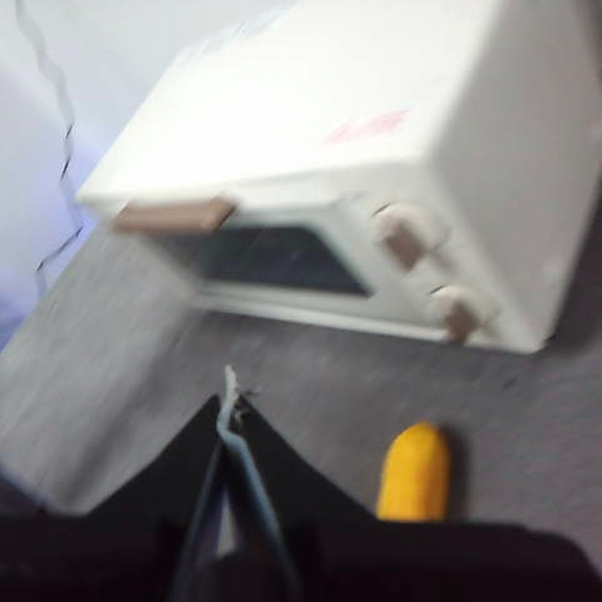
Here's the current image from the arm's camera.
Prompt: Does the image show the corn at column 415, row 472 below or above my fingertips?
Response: below

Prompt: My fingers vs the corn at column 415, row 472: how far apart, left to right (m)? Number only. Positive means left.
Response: -0.115

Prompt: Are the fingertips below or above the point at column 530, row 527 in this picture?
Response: above

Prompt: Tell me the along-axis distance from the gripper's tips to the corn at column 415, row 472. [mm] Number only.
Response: 171

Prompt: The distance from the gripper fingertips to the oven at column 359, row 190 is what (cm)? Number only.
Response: 18.9

